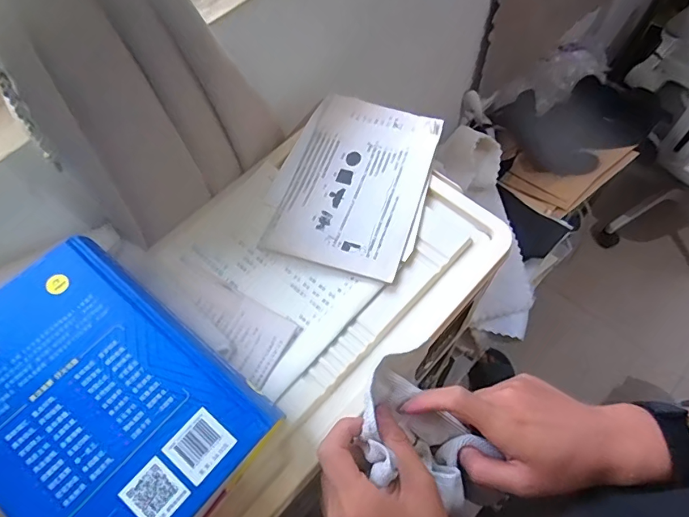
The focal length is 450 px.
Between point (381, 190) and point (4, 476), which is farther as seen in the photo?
point (381, 190)

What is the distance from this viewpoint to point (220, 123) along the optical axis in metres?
0.400

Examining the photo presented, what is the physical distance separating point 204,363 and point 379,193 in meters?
0.245

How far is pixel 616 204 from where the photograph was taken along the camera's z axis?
1639mm

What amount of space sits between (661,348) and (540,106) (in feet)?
3.337

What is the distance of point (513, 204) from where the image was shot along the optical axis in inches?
30.96

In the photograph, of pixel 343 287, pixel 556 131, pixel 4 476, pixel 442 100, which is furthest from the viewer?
pixel 556 131

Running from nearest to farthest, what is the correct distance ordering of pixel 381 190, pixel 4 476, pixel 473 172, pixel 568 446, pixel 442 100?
pixel 4 476 < pixel 568 446 < pixel 381 190 < pixel 473 172 < pixel 442 100

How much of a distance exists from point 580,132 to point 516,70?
0.219m

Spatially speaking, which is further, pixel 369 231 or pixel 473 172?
pixel 473 172

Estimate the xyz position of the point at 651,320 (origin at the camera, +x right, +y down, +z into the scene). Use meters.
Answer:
(1.048, 0.210, 1.540)

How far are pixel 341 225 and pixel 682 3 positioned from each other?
1.835 metres

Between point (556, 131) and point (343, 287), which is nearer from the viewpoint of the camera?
point (343, 287)

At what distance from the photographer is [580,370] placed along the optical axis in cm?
157.8

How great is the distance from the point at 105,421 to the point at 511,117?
1016 millimetres

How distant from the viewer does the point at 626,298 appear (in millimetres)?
1557

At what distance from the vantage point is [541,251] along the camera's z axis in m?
0.743

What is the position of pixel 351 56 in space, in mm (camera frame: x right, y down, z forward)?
(14, -402, 902)

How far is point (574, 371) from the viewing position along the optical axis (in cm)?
157.4

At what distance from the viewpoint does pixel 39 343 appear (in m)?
0.324

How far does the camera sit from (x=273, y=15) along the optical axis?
0.836 meters

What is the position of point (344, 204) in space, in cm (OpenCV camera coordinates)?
(0.0, -5.6, 46.5)

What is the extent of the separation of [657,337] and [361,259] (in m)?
1.530
